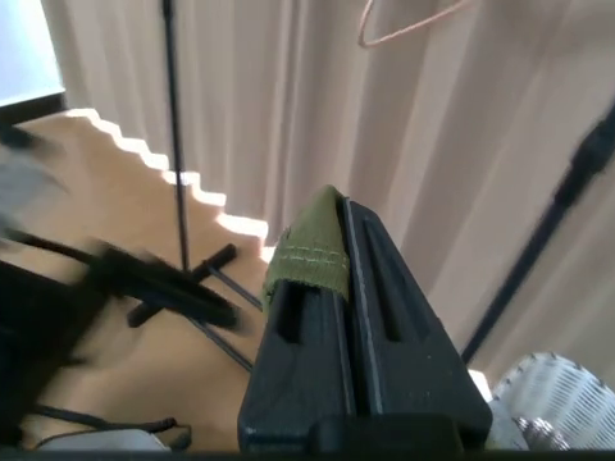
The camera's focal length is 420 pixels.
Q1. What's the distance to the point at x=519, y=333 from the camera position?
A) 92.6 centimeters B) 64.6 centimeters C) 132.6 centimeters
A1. A

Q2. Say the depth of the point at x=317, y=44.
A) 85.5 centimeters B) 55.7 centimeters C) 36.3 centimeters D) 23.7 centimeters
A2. A

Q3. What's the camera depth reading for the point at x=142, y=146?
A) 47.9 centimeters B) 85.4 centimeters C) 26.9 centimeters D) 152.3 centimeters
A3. D

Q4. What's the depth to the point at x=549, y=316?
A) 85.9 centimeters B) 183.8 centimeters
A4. A

